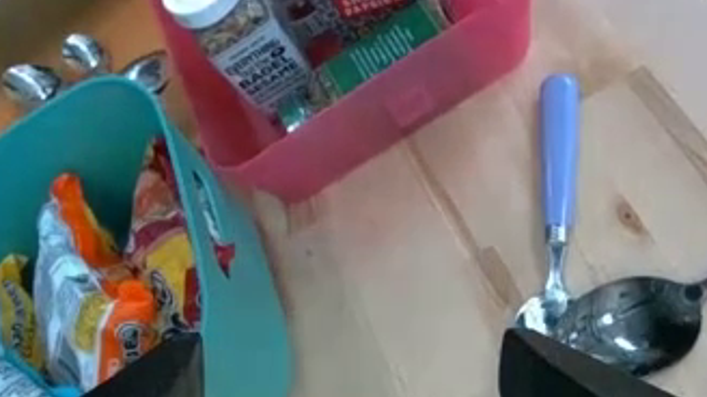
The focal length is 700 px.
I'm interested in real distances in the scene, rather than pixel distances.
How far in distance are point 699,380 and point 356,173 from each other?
204mm

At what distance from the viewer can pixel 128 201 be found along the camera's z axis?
39.8cm

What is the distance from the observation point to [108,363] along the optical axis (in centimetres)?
32.9

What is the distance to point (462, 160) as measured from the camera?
392mm

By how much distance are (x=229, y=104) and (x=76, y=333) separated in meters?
0.178

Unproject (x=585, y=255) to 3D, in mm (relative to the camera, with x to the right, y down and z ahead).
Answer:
(111, 28, 347)

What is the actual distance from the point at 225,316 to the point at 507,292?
0.469 feet

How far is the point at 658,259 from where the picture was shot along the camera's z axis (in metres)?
0.334

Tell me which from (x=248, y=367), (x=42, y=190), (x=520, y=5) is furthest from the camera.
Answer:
(x=42, y=190)

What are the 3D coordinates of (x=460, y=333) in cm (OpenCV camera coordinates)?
(5.3, 6.8, 35.4)

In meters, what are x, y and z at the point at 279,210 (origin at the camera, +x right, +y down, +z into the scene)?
(-0.046, 0.008, 0.425)

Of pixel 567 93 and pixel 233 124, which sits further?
pixel 233 124

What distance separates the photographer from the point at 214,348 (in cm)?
28.2

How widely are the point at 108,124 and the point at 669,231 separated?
28.3 centimetres

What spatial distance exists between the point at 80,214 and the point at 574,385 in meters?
0.329

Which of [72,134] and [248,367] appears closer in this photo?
[248,367]

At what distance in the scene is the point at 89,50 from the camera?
52.8 centimetres

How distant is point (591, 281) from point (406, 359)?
97 millimetres

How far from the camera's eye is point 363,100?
0.361m

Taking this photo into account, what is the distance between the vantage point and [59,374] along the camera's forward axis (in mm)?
352

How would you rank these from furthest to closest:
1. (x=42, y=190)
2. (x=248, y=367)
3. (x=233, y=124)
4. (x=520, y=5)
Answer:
(x=233, y=124) > (x=42, y=190) > (x=520, y=5) > (x=248, y=367)

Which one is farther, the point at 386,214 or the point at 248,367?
the point at 386,214

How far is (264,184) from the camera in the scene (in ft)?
1.273
